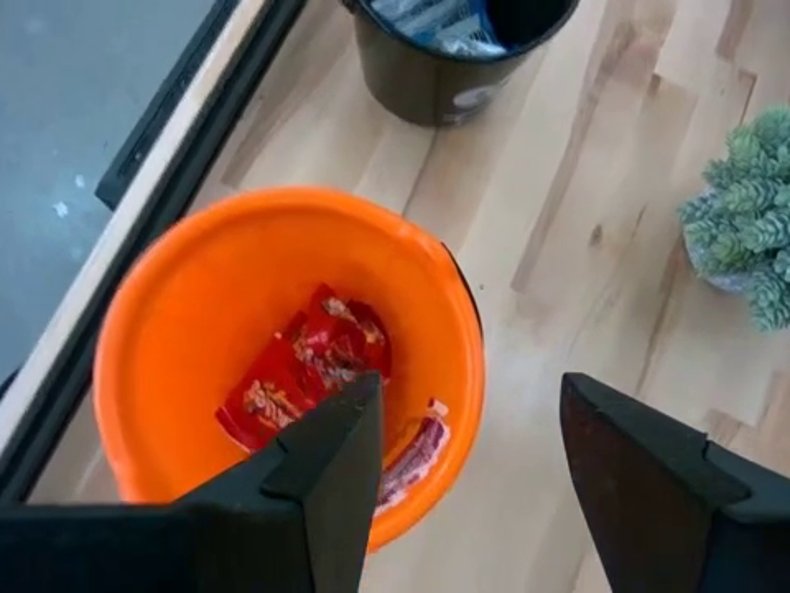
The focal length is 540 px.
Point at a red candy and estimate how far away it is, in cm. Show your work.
Location: (303, 363)
Endpoints: (243, 447), (371, 309)
Apparent size = √((371 − 243)² + (447 − 309)²) = 188 px
Actual size ≈ 11.1 cm
Depth = focal length × actual size ÷ apparent size = 540 × 11.1 ÷ 188 = 31.9 cm
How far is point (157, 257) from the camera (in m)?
0.231
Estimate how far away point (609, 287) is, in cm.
40.6
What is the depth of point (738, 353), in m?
0.413
